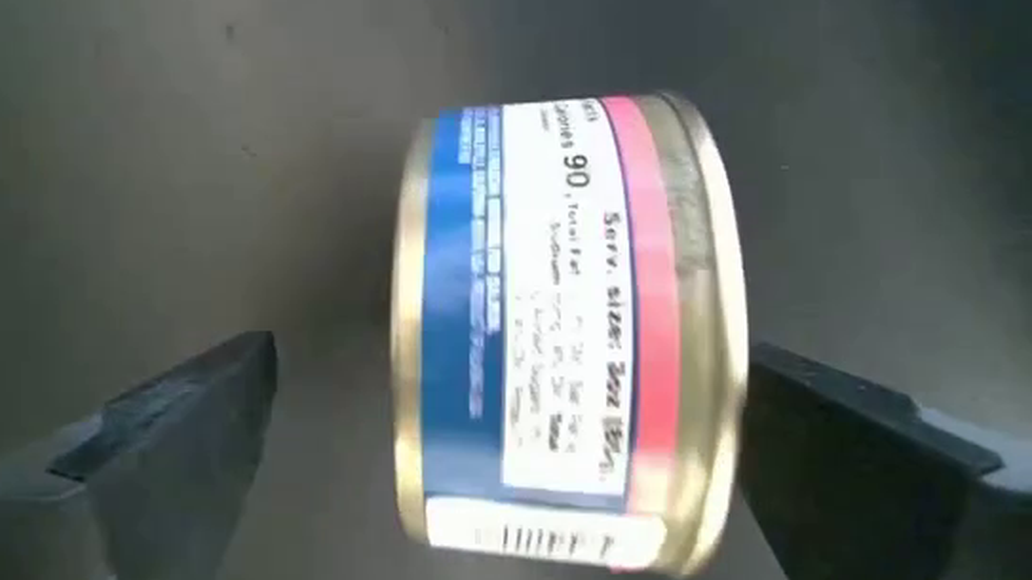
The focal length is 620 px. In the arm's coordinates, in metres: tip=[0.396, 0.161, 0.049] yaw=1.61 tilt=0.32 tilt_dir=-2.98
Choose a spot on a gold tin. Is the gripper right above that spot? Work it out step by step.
Gold tin: pixel (578, 333)
Spot straight below the gripper: (493, 352)
Gap right in the image ≈ 0.009 m
Gap up in the image ≈ 0.009 m
Image right, in the arm's axes = (cos(yaw), sin(yaw)) = (cos(1.61), sin(1.61)) = (-0.039, 0.999)
Image up, in the arm's axes = (-sin(yaw), cos(yaw)) = (-0.999, -0.039)
Move = gap right × image right + gap up × image up = 0.009 × (-0.039, 0.999) + 0.009 × (-0.999, -0.039) = (-0.009, 0.009) m
Target = tip + move = (0.396, 0.161) + (-0.009, 0.009) = (0.387, 0.170) m
Length of the move = √((-0.009)² + 0.009²) = 0.013 m
Lined up (within 0.02 m)? 0.013 < 0.02, so yes
